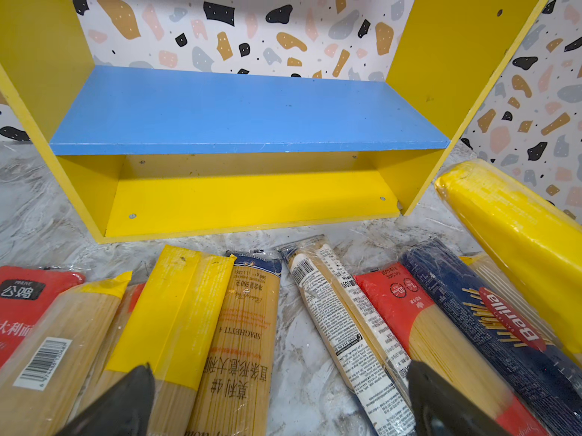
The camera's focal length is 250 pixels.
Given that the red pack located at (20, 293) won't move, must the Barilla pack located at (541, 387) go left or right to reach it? left
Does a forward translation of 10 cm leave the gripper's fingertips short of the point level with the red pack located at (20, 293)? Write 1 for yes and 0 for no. 1
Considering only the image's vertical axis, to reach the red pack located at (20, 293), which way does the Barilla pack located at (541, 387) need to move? up
